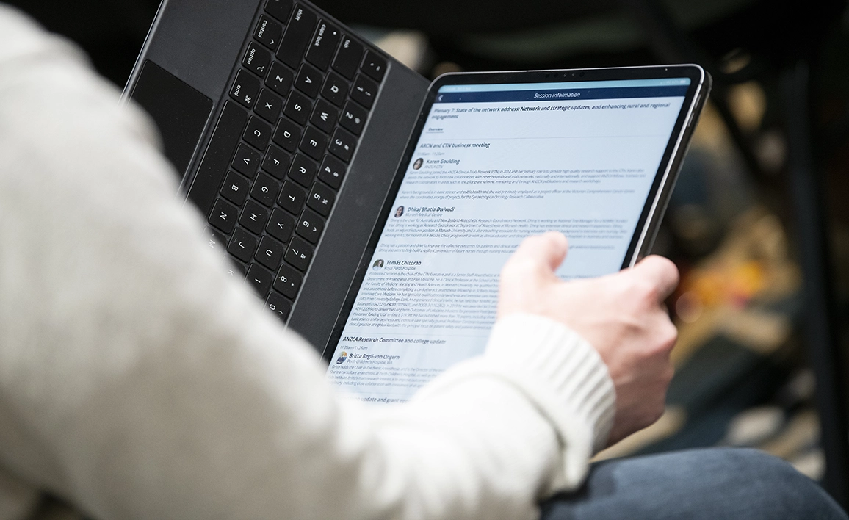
Estimate how far from the lens the keyboard key at <217, 156> is. Tell me briefly. -> The camera is 0.782 m from the keyboard key at <217, 156>.
Range to the spot at pixel <214, 67>? Tell me briefly. -> That's 0.782 m.
the depth at the tablet? Tell me briefly. -> Roughly 0.760 m.
What's the range from the camera to the spot at pixel <594, 105>? Tell me briefly. -> The spot at pixel <594, 105> sits about 0.765 m away.
Calculate the distance from the tablet at <504, 201> to the keyboard key at <217, 156>. Tell me briefly. -> 0.185 m
What depth would a depth sensor at the camera report for the spot at pixel <228, 51>? Tell me briefly. -> The camera is 0.786 m from the spot at pixel <228, 51>.
how far apart the spot at pixel <594, 105> and the spot at pixel <322, 158>
Tell me briefly. -> Around 0.182 m.
